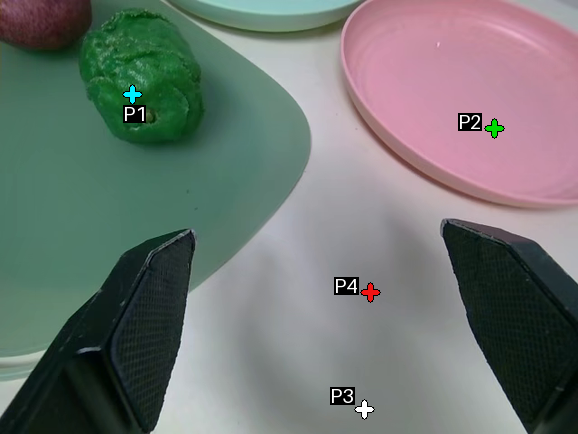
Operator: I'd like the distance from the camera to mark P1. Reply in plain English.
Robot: 15.4 cm, roughly.
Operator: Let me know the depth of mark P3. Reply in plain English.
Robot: Depth: 14.0 cm.
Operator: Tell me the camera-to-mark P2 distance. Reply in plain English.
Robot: I'd estimate 23.5 cm.
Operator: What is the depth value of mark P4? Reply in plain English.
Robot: I'd estimate 16.9 cm.
